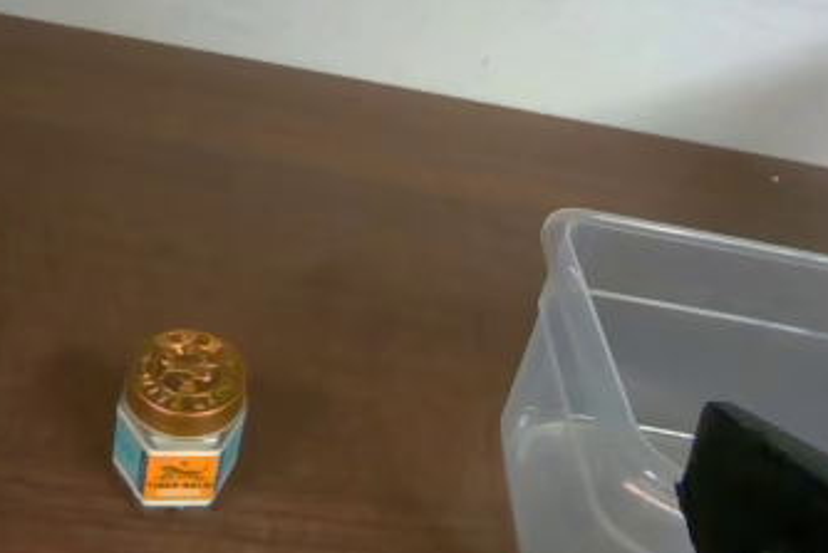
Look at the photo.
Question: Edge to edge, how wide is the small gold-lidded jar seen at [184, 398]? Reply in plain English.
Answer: The true width of the small gold-lidded jar seen at [184, 398] is 4.1 cm.

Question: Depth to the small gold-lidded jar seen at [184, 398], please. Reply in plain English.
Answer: Judging by eye, the small gold-lidded jar seen at [184, 398] is 25.5 cm from the camera.

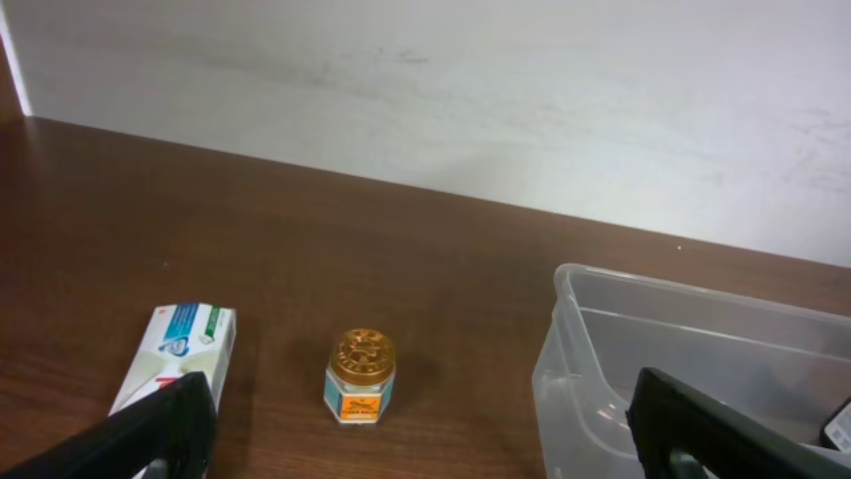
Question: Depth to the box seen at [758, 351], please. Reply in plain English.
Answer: Judging by eye, the box seen at [758, 351] is 31.6 cm from the camera.

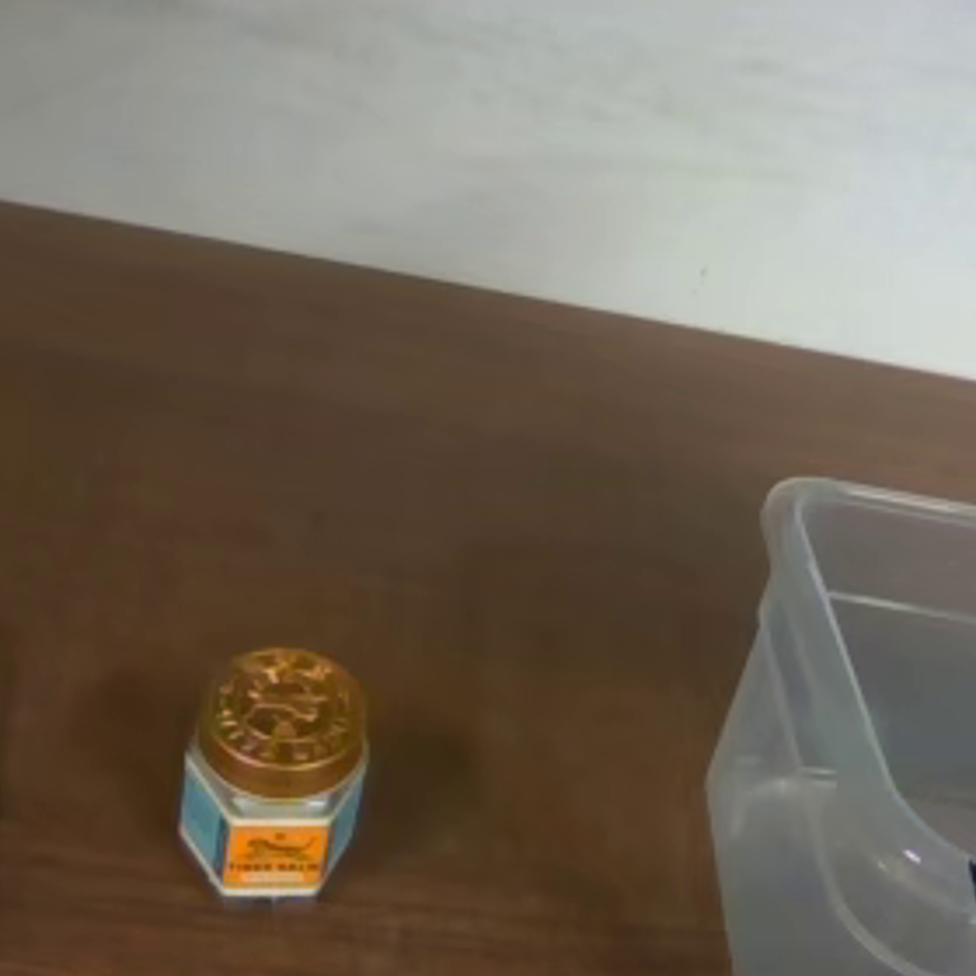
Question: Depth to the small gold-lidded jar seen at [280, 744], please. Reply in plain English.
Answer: Judging by eye, the small gold-lidded jar seen at [280, 744] is 25.5 cm from the camera.

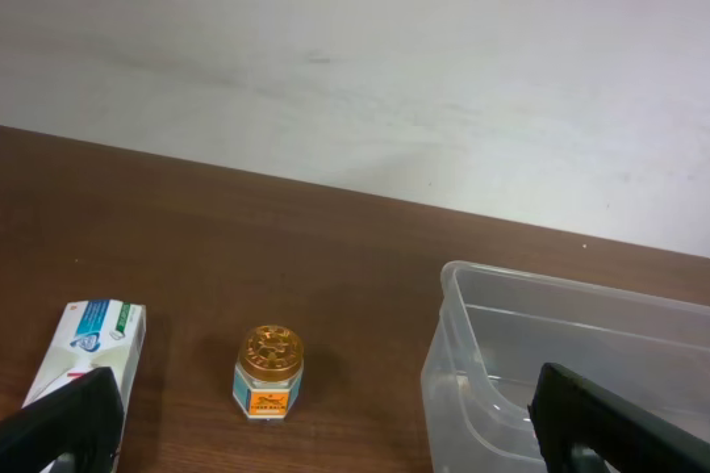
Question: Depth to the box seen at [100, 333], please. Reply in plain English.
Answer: Judging by eye, the box seen at [100, 333] is 27.3 cm from the camera.

